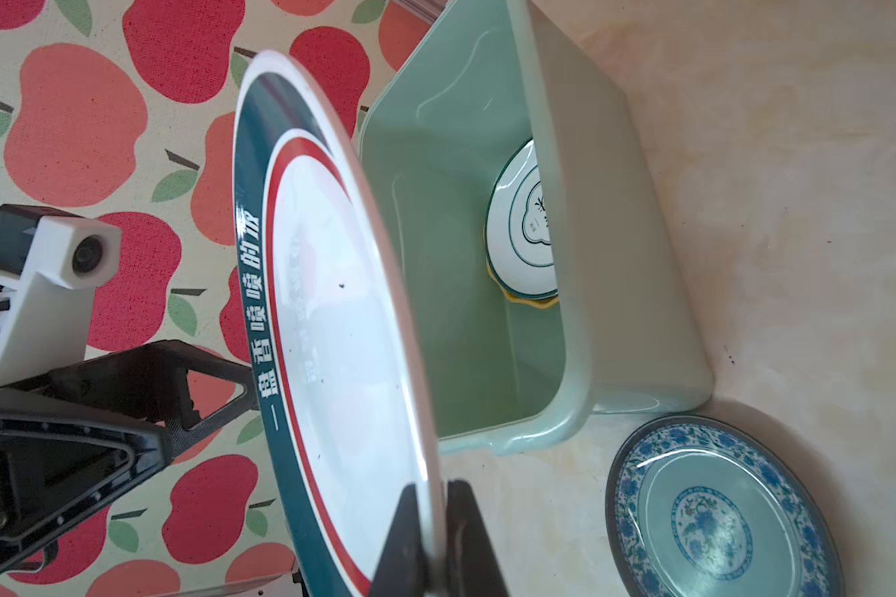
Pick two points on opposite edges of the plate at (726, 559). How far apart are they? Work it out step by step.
True span ≈ 14.6 cm
Edges: (610, 542), (832, 542)
Apparent span = 832 − 610 = 222 px
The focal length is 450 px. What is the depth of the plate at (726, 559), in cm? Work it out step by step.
Depth = focal length × true span / apparent span = 450 × 14.6 / 222 = 29.6 cm
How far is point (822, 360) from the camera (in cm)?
29.1
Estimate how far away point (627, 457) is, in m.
0.367
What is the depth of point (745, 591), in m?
0.295
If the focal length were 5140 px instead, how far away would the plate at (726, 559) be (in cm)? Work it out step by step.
Depth = focal length × true span / apparent span = 5140 × 14.6 / 222 = 338.0 cm
